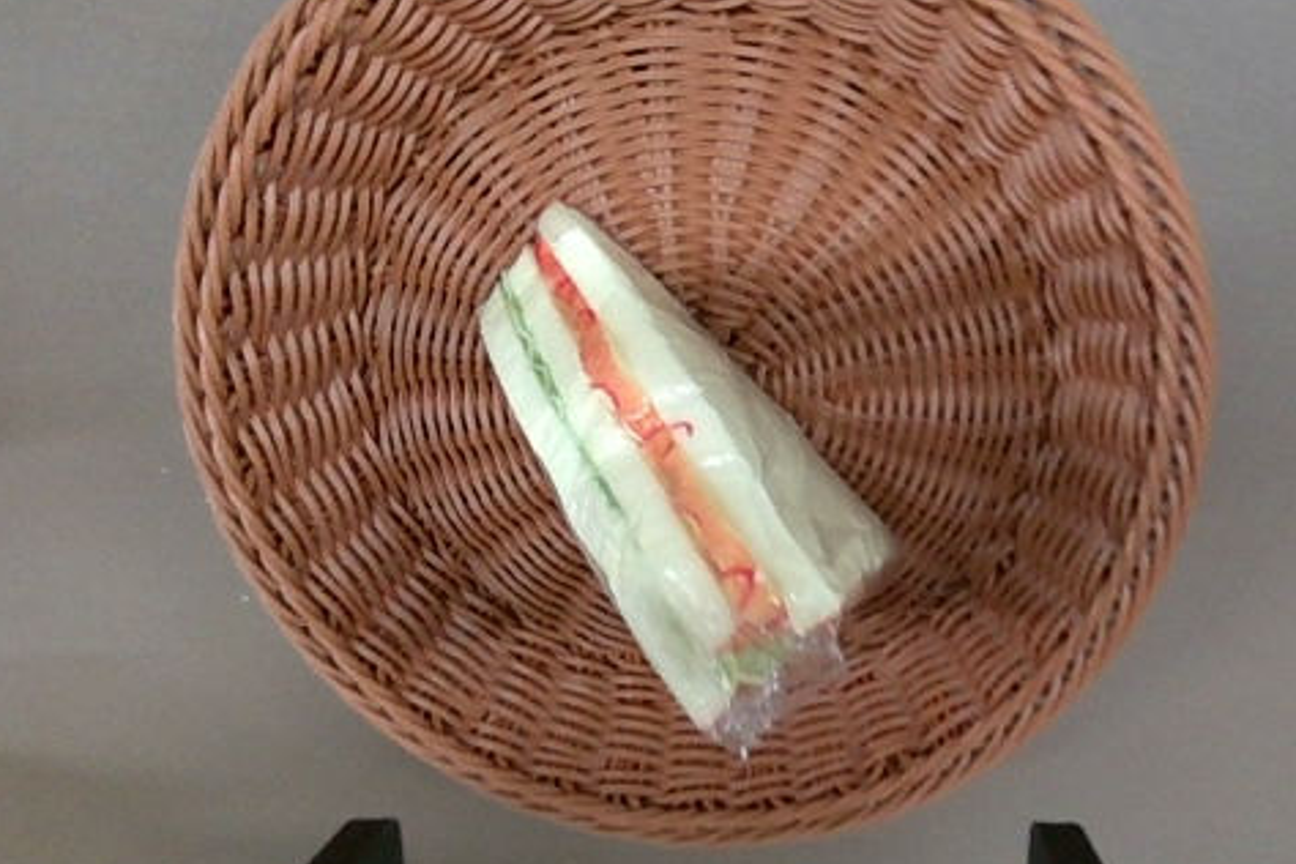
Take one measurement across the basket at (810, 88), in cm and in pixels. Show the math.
Real span ≈ 28.5 cm
Opposite edges: (176, 334), (1209, 334)
Apparent span = 1209 − 176 = 1033 px
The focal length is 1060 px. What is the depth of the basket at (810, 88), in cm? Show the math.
Distance from the camera = focal length × real span ÷ apparent span = 1060 × 28.5 ÷ 1033 = 29.2 cm
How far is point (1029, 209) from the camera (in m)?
0.32
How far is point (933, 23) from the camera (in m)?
0.28
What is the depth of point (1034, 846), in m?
0.14
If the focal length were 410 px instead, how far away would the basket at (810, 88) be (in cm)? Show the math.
Distance from the camera = focal length × real span ÷ apparent span = 410 × 28.5 ÷ 1033 = 11.3 cm
